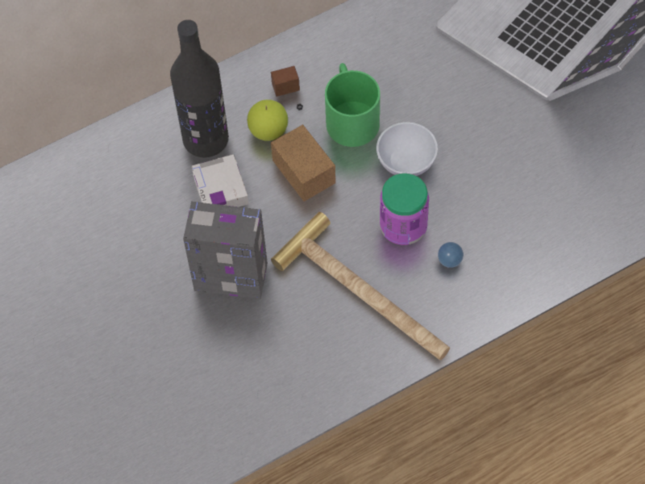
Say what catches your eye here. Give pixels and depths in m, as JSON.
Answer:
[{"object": "jar", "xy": [404, 209], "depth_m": 2.450}, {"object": "ball", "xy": [450, 254], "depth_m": 2.487}]

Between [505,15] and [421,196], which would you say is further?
[505,15]

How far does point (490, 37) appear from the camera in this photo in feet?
8.90

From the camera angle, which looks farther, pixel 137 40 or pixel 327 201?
pixel 137 40

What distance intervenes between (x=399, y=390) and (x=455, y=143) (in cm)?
44.5

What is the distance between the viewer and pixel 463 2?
274.9 centimetres

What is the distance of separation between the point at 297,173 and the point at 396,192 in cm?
17.3

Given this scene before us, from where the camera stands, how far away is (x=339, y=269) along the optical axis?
98.19 inches

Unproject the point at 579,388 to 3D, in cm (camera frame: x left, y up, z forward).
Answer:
(-54.2, -30.9, 342.2)

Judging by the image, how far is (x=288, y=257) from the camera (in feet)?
8.23

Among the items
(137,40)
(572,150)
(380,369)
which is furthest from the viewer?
(137,40)

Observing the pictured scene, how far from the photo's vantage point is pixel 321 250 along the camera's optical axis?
2511 millimetres

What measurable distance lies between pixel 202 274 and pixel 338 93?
1.308 ft

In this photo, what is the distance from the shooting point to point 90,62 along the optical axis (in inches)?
113.66

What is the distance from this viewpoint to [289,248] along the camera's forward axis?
8.242 ft

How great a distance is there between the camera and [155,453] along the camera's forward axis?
238.3 centimetres

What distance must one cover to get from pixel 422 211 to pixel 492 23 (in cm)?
43.2

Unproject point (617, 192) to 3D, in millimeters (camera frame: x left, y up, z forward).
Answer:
(-469, 79, 2576)
